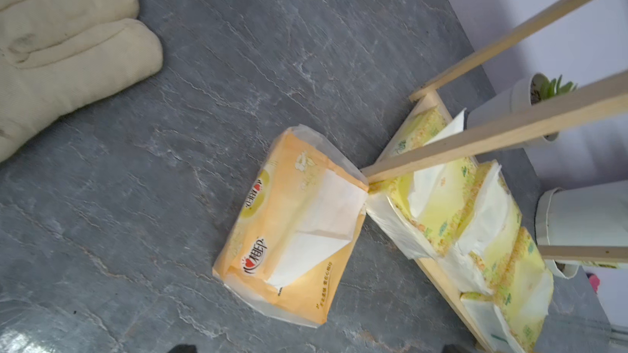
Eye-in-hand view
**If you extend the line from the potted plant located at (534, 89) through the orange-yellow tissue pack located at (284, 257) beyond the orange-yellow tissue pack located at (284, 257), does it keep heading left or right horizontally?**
left

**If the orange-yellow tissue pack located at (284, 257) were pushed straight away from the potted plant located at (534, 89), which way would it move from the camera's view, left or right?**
left

